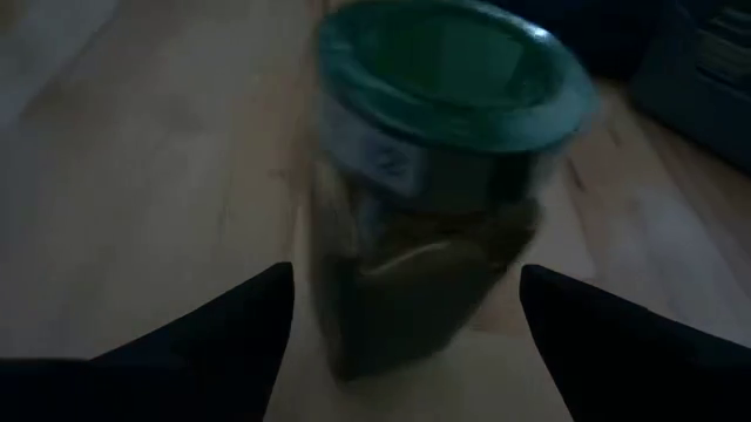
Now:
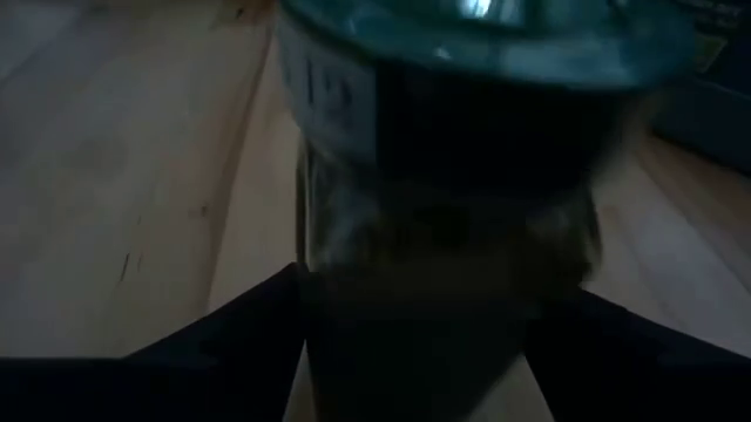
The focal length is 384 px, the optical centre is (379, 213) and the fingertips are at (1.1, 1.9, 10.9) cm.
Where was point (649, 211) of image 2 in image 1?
[663, 206]
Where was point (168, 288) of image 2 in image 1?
[259, 236]
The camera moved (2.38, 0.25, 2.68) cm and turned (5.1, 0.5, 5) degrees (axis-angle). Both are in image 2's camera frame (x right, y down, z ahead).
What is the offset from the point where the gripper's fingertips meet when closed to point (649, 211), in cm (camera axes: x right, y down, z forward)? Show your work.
Same point in image 1: (663, 206)
Lens distortion: small
With the camera's turn undone = (663, 206) rotated by (-5.1, -0.5, -5) degrees = (658, 216)
Shift in x = 658 − 649 = 9 px, too small to triangulate
Estimated depth ≈ 18.2 cm
Right of the camera ≈ 13.0 cm
Down from the camera ≈ -0.1 cm
From the fingertips = (right, down, depth) − fingertips = (13.0, -0.1, 18.2) − (1.1, 1.9, 10.9) = (11.9, -2.0, 7.3) cm
Between the fingers? no
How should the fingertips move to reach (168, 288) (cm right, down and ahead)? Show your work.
Same point in image 1: (259, 236)
Lens distortion: small
With the camera's turn undone = (259, 236) rotated by (-5.1, -0.5, -5) degrees = (258, 281)
Shift in x = 258 − 168 = 90 px
Pixels from centre = 258 − 379 = -121 px
Depth = (focal length × move right − pixels from centre × move ahead) ÷ shift = (384 × 2.38 − (-121) × 2.68) ÷ 90 = (913.92 − (-324.28)) ÷ 90 = 1238.2 ÷ 90 = 13.8 cm
Right of the camera ≈ -7.7 cm
Down from the camera ≈ 2.8 cm
From the fingertips = (right, down, depth) − fingertips = (-7.7, 2.8, 13.8) − (1.1, 1.9, 10.9) = (-8.8, 0.9, 2.9) cm
Between the fingers? no
